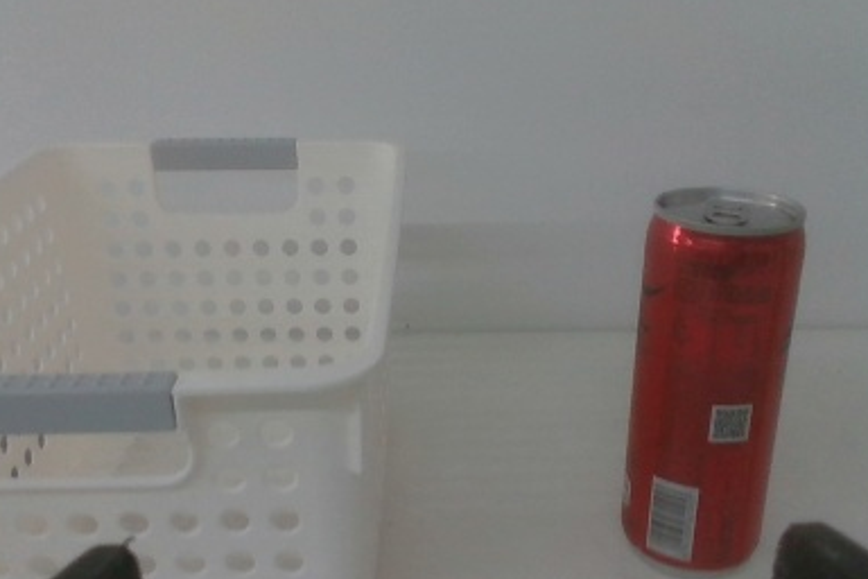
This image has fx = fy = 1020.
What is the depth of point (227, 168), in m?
0.518
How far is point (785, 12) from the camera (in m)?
0.564
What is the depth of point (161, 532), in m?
0.305
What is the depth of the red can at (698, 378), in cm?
36.3
